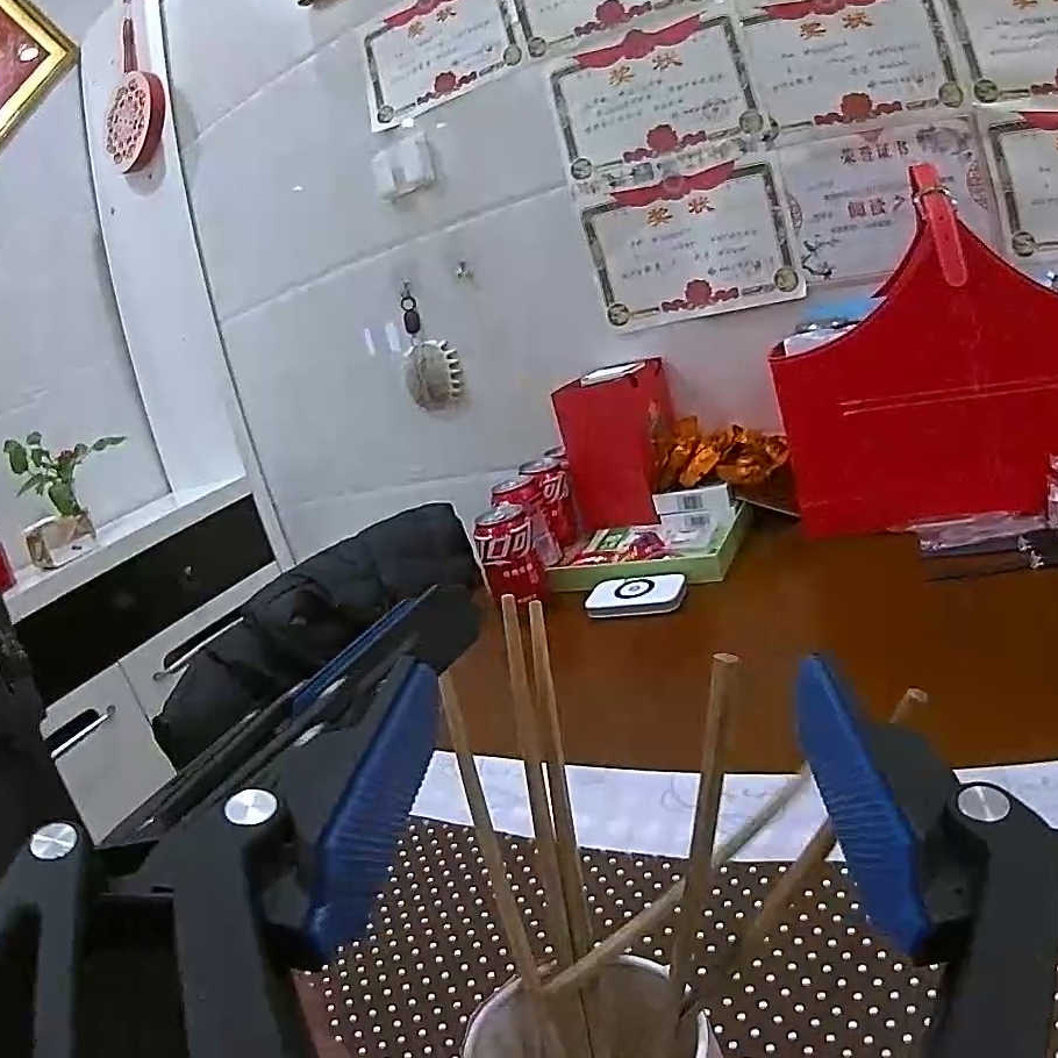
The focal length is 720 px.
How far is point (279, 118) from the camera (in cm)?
105.1
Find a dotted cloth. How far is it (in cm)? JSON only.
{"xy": [819, 1027], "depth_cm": 24.1}
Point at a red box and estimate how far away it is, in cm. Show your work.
Location: (612, 413)
Edges: (568, 459), (660, 438)
Size in pixels = sqrt((660 - 568)^2 + (459 - 438)^2) = 94 px
Physical size: about 11.7 cm
Depth = focal length * physical size / size in pixels = 720 * 11.7 / 94 = 89.6 cm
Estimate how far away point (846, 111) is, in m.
0.765
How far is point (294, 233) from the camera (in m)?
1.117
